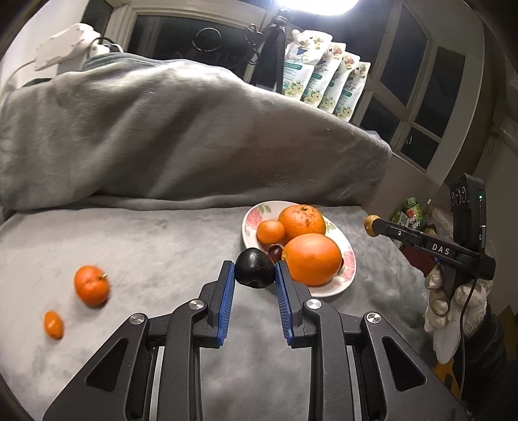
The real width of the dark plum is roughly 2.5 cm.
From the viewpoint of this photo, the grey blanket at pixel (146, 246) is 22.1 cm away.
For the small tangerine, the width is 3.8 cm.
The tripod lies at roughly 28.2 cm from the camera.
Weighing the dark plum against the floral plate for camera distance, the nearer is the dark plum.
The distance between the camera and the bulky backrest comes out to 24.3 cm.
